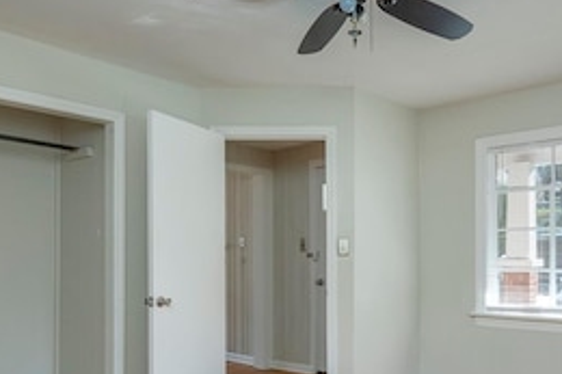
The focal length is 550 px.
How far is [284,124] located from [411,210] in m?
1.30

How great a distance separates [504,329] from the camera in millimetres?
3954

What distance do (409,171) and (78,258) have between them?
8.55 ft

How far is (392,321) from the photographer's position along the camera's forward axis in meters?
4.19

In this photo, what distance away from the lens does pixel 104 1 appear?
9.32 feet

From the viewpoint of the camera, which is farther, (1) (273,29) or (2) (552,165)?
(2) (552,165)

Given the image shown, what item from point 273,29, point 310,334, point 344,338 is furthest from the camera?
point 310,334

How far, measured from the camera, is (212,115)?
4.13 metres

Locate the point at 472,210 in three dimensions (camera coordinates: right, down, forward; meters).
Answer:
(1.51, 0.20, 4.24)

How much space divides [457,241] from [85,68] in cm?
292

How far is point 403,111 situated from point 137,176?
213 cm

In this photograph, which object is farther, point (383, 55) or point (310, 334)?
point (310, 334)

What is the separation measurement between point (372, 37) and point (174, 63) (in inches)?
50.3

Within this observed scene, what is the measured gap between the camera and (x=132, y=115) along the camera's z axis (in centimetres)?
380

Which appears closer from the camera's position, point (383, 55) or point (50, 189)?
point (383, 55)

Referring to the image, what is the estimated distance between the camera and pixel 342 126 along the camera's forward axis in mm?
4029

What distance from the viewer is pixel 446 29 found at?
2.30 metres

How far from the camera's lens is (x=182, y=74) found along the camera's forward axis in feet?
12.7

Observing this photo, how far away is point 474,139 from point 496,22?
1515 millimetres

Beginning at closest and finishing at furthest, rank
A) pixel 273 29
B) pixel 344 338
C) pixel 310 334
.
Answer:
1. pixel 273 29
2. pixel 344 338
3. pixel 310 334

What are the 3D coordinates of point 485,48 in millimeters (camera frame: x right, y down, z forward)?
(1206, -785, 3280)

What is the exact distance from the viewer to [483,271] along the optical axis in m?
4.13

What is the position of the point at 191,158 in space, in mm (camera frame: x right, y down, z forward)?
(-560, -155, 3703)
